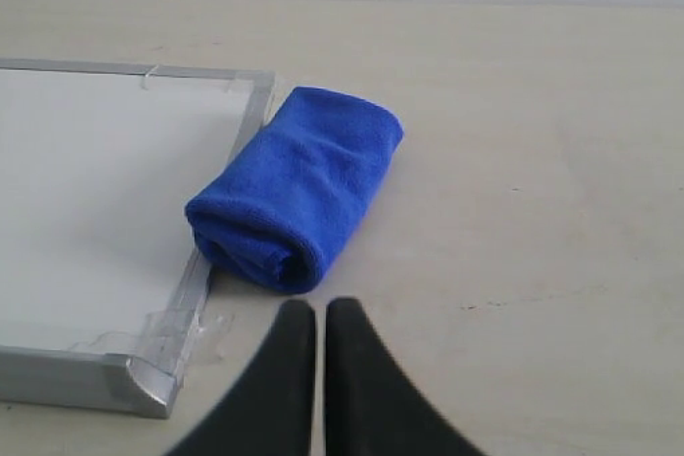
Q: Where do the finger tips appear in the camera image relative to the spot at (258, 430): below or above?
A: above
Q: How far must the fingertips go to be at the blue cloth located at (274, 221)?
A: 0.203 m
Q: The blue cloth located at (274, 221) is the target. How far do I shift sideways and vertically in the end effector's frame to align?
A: left 0.024 m, then down 0.064 m
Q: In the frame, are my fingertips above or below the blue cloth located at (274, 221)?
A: below
